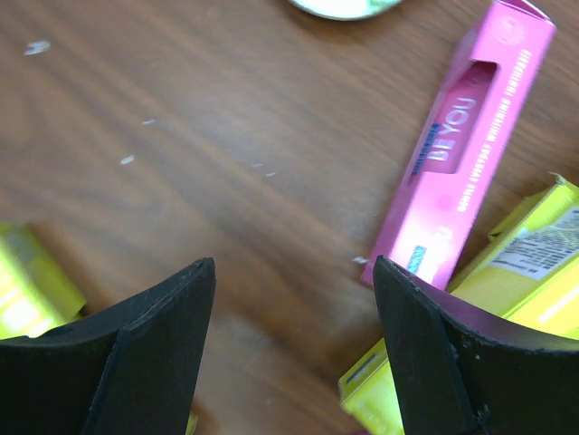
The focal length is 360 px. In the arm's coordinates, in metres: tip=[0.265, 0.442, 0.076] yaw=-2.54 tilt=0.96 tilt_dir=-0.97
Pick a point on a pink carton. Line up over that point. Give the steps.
Pink carton: pixel (499, 54)
Going straight down, the gripper lands at: (294, 262)
Gap right in the picture ≈ 0.103 m
Gap up in the picture ≈ 0.104 m
Picture right, in the arm's axes = (cos(yaw), sin(yaw)) = (cos(-2.54), sin(-2.54)) = (-0.824, -0.566)
Picture up, in the arm's axes = (-sin(yaw), cos(yaw)) = (0.566, -0.824)
Move = gap right · picture right + gap up · picture up = 0.103 · (-0.824, -0.566) + 0.104 · (0.566, -0.824) = (-0.026, -0.144) m
Target = tip + move = (0.265, 0.442) + (-0.026, -0.144) = (0.239, 0.298) m
Distance to move = √((-0.026)² + (-0.144)²) = 0.146 m
Already lined up (within 0.02 m)? 0.146 ≥ 0.02, so no
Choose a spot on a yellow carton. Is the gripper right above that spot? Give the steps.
Yellow carton: pixel (41, 301)
Going straight down, the gripper lands at: (294, 262)
Gap right in the picture ≈ -0.125 m
Gap up in the picture ≈ -0.020 m
Picture right, in the arm's axes = (cos(yaw), sin(yaw)) = (cos(-2.54), sin(-2.54)) = (-0.824, -0.566)
Picture up, in the arm's axes = (-sin(yaw), cos(yaw)) = (0.566, -0.824)
Move = gap right · picture right + gap up · picture up = -0.125 · (-0.824, -0.566) + (-0.020) · (0.566, -0.824) = (0.092, 0.087) m
Target = tip + move = (0.265, 0.442) + (0.092, 0.087) = (0.357, 0.529) m
Distance to move = √(0.092² + 0.087²) = 0.127 m
Lined up (within 0.02 m)? 0.127 ≥ 0.02, so no
